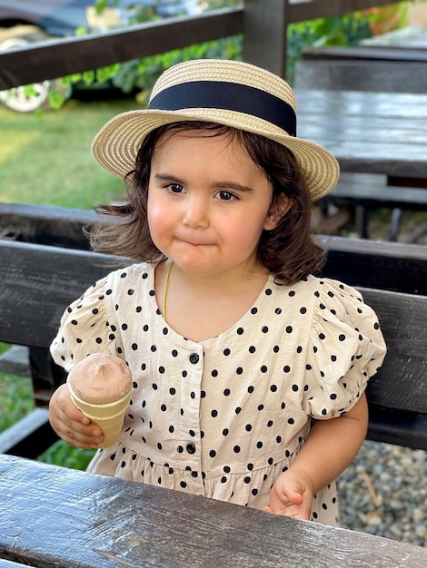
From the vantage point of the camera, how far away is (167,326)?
1.65 m

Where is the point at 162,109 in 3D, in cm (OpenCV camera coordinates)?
(-10, -33, 151)

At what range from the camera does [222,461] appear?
164cm

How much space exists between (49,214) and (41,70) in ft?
1.72

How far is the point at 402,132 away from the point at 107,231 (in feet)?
5.90

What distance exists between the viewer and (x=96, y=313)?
1685mm

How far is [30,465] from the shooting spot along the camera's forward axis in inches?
44.3

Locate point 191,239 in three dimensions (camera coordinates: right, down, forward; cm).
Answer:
(-4, -8, 145)

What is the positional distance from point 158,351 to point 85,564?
742 millimetres

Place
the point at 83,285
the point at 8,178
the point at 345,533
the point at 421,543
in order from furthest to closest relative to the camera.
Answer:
the point at 8,178 → the point at 421,543 → the point at 83,285 → the point at 345,533

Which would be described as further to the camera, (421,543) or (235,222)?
(421,543)

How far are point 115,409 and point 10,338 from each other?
60 centimetres

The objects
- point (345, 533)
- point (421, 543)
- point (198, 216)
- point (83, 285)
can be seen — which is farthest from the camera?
point (421, 543)

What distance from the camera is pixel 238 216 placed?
1469 mm

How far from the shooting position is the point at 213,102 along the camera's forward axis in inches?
56.9

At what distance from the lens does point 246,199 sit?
148cm

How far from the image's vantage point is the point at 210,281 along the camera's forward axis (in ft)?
5.37

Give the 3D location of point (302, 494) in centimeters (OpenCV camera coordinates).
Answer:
(16, 38, 146)

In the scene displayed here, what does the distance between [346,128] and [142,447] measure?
2078mm

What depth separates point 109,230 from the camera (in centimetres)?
186

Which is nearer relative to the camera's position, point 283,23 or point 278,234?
point 278,234

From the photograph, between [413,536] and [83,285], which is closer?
[83,285]

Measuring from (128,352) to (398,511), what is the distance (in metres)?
1.59
